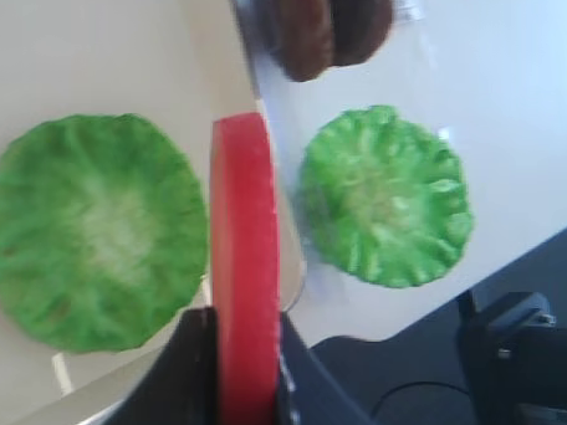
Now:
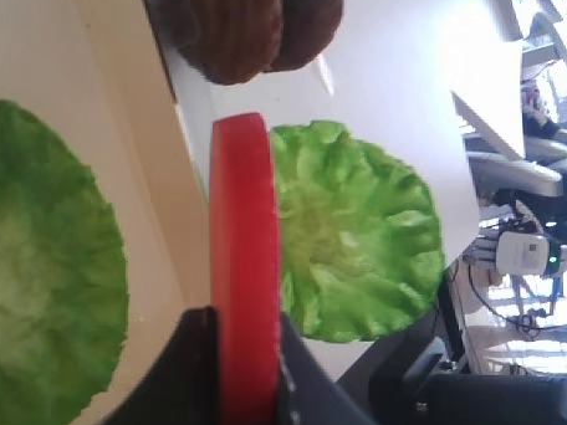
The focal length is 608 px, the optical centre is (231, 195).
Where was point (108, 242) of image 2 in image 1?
[195, 207]
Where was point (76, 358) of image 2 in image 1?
[171, 284]
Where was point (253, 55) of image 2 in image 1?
[311, 61]
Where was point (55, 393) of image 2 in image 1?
[156, 305]
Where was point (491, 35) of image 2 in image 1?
out of view
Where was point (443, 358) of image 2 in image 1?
[540, 312]
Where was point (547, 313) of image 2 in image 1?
out of view
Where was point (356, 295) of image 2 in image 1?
[406, 248]
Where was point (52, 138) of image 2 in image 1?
[157, 136]
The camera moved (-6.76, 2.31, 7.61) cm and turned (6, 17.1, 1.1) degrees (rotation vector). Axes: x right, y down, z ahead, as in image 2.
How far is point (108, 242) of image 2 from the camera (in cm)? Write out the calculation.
Same point in image 1: (195, 207)
Lens distortion: small
With the camera's turn undone = (195, 207) rotated by (-6, -17.1, -1.1) degrees = (3, 277)
Parallax in x = 3 - 108 = -105 px
Pixels from centre = 3 - 231 = -228 px
Depth = (focal length * move right - pixels from centre * move ahead) / parallax = (608 * (-6.76) - (-228) * 7.61) / (-105) = (-4110.08 - (-1735.08)) / (-105) = -2375 / (-105) = 22.6 cm
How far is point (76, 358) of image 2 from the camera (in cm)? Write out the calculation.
Same point in image 1: (171, 284)
Lens distortion: small
With the camera's turn undone = (171, 284) rotated by (-6, -17.1, -1.1) degrees = (-25, 364)
Parallax in x = -25 - 76 = -101 px
Pixels from centre = -25 - 231 = -256 px
Depth = (focal length * move right - pixels from centre * move ahead) / parallax = (608 * (-6.76) - (-256) * 7.61) / (-101) = (-4110.08 - (-1948.16)) / (-101) = -2161.92 / (-101) = 21.4 cm
